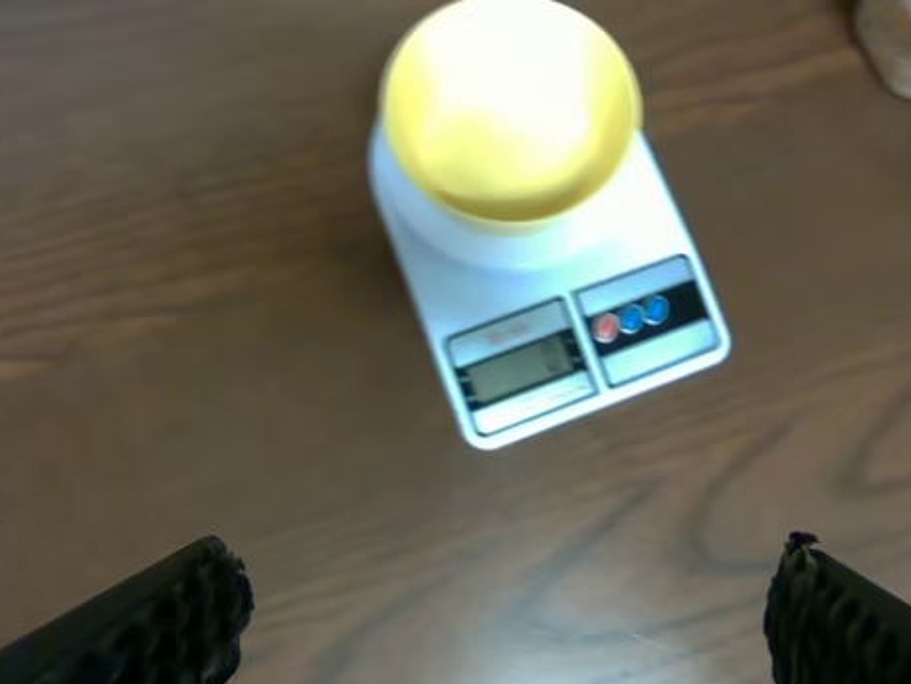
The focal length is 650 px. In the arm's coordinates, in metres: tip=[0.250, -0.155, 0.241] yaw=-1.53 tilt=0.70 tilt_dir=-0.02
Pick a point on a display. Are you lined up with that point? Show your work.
Display: pixel (529, 365)
Going straight down, the gripper lands at: (485, 536)
Offset right in the picture ≈ 0.021 m
Offset up in the picture ≈ 0.086 m
Picture right, in the arm's axes = (cos(yaw), sin(yaw)) = (cos(-1.53), sin(-1.53)) = (0.041, -0.999)
Picture up, in the arm's axes = (-sin(yaw), cos(yaw)) = (0.999, 0.041)
Move = offset right × picture right + offset up × picture up = 0.021 × (0.041, -0.999) + 0.086 × (0.999, 0.041) = (0.087, -0.017) m
Target = tip + move = (0.250, -0.155) + (0.087, -0.017) = (0.337, -0.172) m
Distance to move = √(0.087² + (-0.017)²) = 0.089 m
Lined up (within 0.02 m)? 0.089 ≥ 0.02, so no
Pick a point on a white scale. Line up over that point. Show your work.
White scale: pixel (569, 310)
Going straight down, the gripper lands at: (485, 536)
Offset right in the picture ≈ 0.042 m
Offset up in the picture ≈ 0.116 m
Picture right, in the arm's axes = (cos(yaw), sin(yaw)) = (cos(-1.53), sin(-1.53)) = (0.041, -0.999)
Picture up, in the arm's axes = (-sin(yaw), cos(yaw)) = (0.999, 0.041)
Move = offset right × picture right + offset up × picture up = 0.042 × (0.041, -0.999) + 0.116 × (0.999, 0.041) = (0.118, -0.037) m
Target = tip + move = (0.250, -0.155) + (0.118, -0.037) = (0.368, -0.192) m
Distance to move = √(0.118² + (-0.037)²) = 0.124 m
Lined up to begin with (within 0.02 m)? 0.124 ≥ 0.02, so no
